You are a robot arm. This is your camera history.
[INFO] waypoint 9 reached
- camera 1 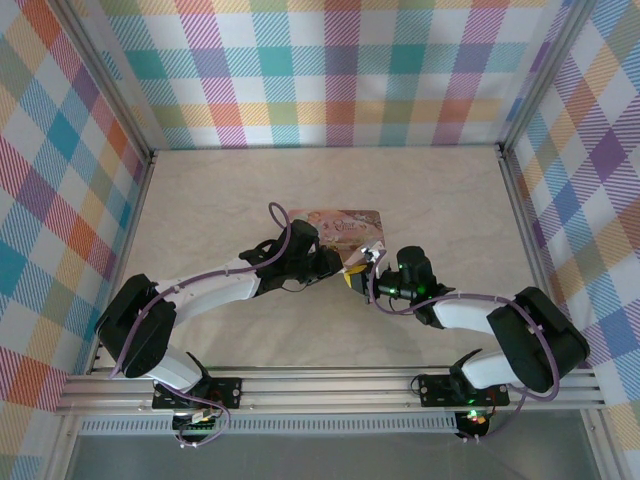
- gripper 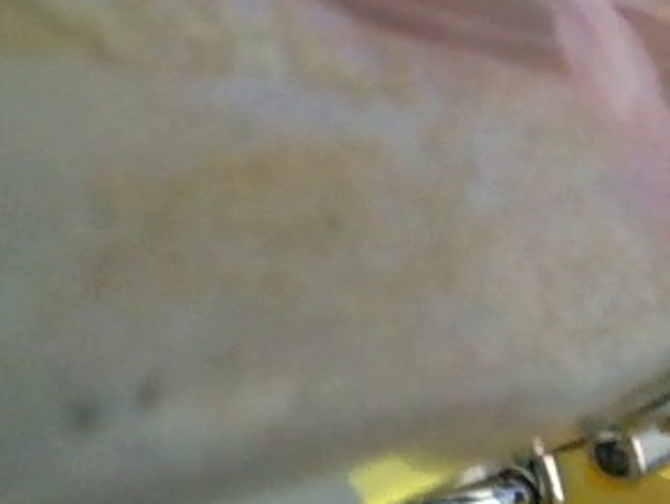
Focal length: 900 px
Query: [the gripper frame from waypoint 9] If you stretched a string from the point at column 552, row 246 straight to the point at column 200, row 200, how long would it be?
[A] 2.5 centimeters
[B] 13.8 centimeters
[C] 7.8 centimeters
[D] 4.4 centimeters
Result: A
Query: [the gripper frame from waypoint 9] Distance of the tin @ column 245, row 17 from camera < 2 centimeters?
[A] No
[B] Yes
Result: A
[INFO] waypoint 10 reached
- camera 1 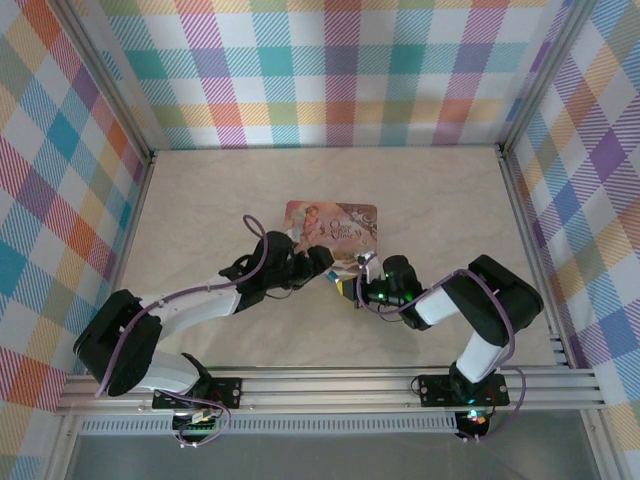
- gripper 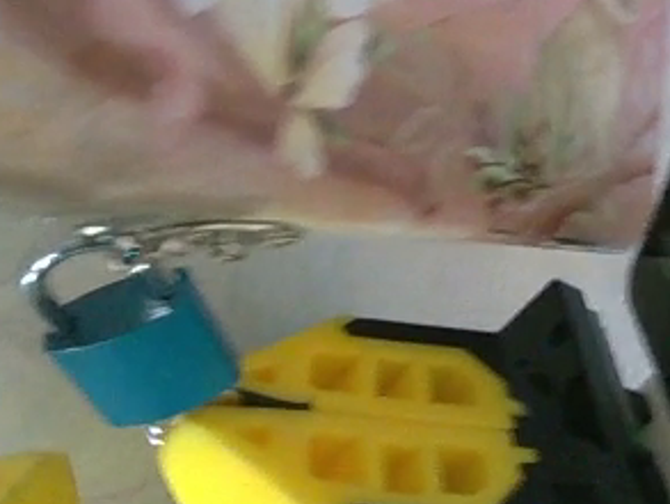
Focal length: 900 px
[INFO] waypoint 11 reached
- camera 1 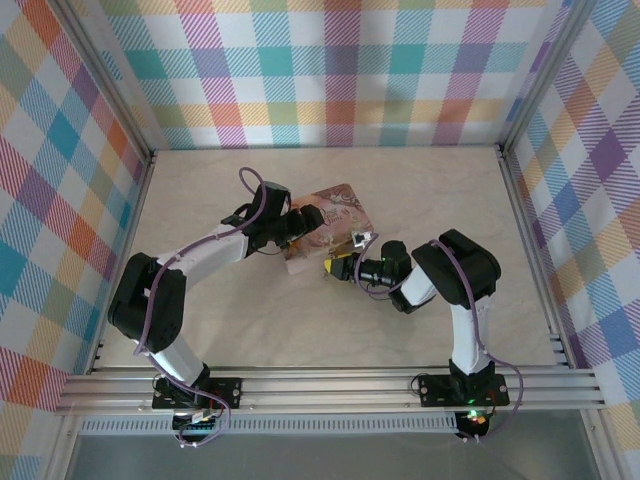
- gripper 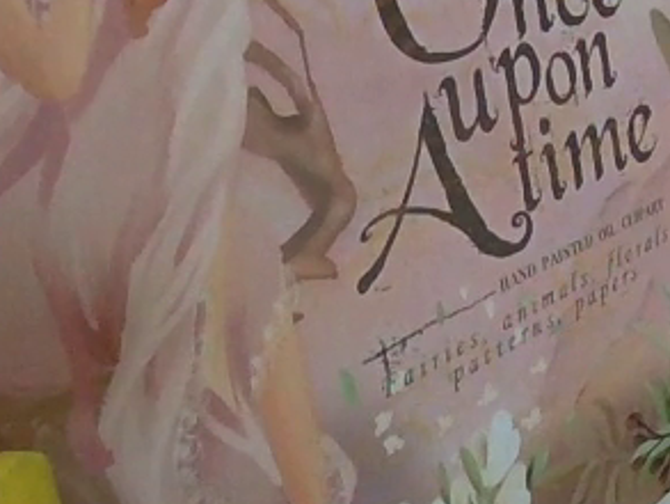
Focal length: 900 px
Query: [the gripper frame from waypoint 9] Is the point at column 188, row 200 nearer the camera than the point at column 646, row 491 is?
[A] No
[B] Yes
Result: B
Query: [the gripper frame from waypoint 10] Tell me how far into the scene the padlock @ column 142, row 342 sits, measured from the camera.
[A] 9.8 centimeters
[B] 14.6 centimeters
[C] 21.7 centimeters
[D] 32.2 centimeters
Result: B
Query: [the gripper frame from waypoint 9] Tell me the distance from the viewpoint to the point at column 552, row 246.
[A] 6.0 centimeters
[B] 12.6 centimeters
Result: A
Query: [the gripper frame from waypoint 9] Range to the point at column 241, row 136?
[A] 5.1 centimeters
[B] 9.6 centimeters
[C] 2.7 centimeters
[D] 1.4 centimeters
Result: A
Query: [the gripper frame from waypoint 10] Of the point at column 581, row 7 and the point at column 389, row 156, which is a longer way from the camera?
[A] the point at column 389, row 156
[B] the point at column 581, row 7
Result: B
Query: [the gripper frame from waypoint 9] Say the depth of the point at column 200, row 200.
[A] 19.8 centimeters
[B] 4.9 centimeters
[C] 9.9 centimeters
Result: B
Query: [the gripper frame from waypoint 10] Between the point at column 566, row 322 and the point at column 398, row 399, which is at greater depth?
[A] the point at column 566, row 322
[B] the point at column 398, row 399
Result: A
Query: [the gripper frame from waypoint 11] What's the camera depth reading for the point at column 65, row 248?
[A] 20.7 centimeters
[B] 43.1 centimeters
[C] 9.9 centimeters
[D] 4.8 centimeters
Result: C
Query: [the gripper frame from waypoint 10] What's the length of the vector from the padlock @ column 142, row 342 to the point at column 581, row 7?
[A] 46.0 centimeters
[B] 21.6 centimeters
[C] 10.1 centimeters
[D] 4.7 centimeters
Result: C
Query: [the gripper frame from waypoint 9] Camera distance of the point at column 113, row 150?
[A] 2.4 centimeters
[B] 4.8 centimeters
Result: B
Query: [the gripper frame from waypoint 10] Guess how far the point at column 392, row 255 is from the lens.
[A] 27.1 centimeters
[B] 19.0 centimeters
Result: A
